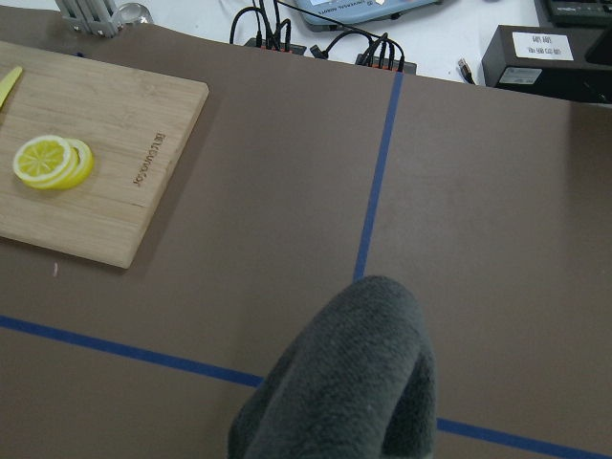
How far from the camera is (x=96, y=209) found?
1.504ft

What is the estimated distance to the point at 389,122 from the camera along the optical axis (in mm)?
525

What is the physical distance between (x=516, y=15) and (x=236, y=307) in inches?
26.93

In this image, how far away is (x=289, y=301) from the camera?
43.5cm

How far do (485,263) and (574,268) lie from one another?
0.091m

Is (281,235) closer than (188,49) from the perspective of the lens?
Yes

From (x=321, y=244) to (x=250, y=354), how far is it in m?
0.131

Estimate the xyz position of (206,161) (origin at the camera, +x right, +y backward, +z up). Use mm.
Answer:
(-114, -501, 76)

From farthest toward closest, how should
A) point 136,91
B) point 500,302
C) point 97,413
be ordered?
point 136,91 → point 500,302 → point 97,413

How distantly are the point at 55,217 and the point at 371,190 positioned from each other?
0.332m

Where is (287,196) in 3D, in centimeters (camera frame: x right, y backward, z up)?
(-2.2, -48.3, 3.5)

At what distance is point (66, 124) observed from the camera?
50.2 centimetres

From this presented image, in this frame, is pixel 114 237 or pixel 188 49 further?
pixel 188 49

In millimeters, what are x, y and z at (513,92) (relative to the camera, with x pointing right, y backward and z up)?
(254, -546, 168)

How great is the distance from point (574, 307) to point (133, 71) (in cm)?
55.5

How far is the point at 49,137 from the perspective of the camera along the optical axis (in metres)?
0.471

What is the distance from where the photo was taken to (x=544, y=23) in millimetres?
735

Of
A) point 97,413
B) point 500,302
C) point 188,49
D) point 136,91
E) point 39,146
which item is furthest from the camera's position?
point 188,49

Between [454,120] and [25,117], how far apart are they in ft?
1.641

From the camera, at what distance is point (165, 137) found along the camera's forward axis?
1.628ft

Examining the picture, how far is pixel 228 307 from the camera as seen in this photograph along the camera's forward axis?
43.2 centimetres

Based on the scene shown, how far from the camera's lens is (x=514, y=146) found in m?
0.513
